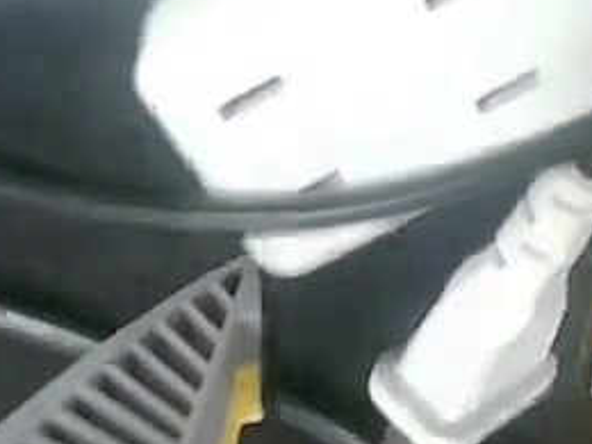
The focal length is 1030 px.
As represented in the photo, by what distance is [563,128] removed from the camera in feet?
0.336

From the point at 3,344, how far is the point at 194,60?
5.9 centimetres

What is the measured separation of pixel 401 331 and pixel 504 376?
0.019 metres

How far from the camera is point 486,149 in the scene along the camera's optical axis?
4.13 inches

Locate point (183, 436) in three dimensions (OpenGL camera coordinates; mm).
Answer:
(-10, -19, -98)

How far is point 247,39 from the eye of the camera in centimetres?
9.9

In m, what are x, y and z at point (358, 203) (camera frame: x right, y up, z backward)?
(0.006, 0.002, -0.105)

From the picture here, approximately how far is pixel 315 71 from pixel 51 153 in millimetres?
41

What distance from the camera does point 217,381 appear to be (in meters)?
0.105

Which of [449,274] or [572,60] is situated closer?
[572,60]

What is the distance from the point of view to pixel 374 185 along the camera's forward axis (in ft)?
0.347

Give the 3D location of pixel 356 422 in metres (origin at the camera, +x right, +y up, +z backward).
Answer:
(0.008, -0.027, -0.144)

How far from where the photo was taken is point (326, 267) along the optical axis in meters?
0.132

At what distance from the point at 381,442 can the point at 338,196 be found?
1.93 inches

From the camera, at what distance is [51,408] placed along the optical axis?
10.0 centimetres

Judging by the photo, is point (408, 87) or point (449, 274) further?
point (449, 274)

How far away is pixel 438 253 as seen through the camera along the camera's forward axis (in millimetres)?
130

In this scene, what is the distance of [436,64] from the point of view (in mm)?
101

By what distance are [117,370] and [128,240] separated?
0.029 m
